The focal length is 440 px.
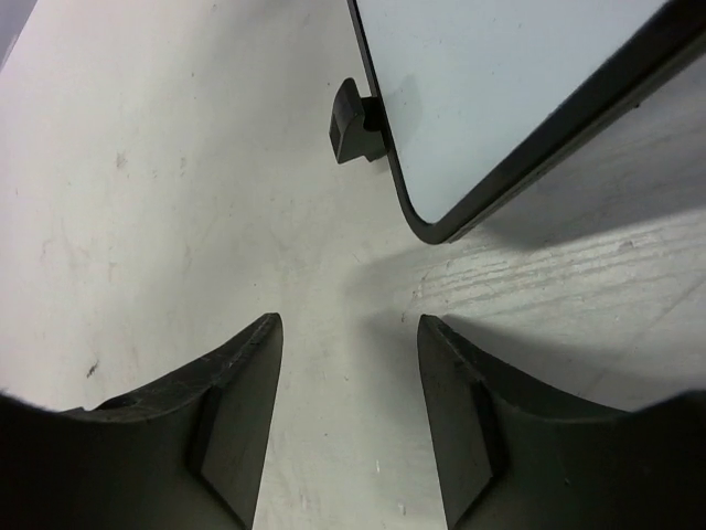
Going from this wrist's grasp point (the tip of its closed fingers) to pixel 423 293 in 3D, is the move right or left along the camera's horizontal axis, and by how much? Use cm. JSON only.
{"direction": "right", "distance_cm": 2.8}

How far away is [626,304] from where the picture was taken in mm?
110

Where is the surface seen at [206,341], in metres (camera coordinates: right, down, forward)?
(-0.078, 0.042, 0.234)

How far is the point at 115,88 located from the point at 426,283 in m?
0.310

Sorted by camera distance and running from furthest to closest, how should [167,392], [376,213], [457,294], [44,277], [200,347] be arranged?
[44,277] → [200,347] → [376,213] → [457,294] → [167,392]

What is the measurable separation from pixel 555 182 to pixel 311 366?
0.116 m

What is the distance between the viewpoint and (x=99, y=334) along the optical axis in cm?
33.0

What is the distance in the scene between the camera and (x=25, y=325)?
0.468 meters

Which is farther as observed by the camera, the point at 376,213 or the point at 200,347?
the point at 200,347

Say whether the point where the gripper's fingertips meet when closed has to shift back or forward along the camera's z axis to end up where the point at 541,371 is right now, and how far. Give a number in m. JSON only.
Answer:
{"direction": "back", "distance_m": 0.027}

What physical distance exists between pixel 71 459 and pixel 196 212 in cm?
21.3

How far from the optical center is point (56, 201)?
413mm

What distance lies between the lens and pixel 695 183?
0.102m

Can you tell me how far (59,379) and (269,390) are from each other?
356 mm

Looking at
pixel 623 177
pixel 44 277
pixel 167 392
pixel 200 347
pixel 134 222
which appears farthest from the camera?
pixel 44 277

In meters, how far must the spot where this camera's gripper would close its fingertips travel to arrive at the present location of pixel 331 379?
0.038

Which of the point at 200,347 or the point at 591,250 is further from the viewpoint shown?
the point at 200,347

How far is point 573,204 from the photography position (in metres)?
0.119

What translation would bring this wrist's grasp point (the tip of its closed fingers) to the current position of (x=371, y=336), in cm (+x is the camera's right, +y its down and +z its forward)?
(1.1, 0.8, 1.3)

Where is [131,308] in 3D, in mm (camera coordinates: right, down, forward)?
(-149, 31, 295)

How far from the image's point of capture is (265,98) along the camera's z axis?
0.686 feet

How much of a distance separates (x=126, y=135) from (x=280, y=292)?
20.6 centimetres

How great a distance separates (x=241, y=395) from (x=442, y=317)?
7.2 centimetres

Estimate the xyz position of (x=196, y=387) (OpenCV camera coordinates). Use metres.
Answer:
(-0.030, 0.024, 0.084)

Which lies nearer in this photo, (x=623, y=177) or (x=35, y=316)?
(x=623, y=177)

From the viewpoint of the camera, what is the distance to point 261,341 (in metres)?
0.121

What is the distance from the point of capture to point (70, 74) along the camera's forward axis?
40.2 centimetres
